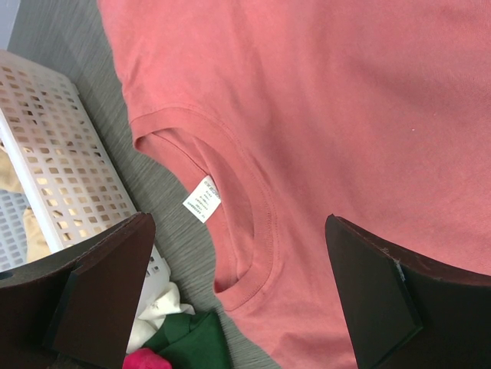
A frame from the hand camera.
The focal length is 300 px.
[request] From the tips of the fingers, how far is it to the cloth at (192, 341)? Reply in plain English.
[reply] Estimated at 18.5 centimetres.
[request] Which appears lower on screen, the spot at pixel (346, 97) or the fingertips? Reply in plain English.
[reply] The fingertips are lower in the 2D image.
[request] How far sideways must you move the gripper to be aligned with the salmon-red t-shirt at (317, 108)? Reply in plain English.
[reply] 5.2 centimetres right or so.
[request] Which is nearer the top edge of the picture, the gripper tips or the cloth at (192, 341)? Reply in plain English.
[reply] The gripper tips are nearer the top of the picture than the cloth at (192, 341).
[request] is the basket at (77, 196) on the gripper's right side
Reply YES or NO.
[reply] NO
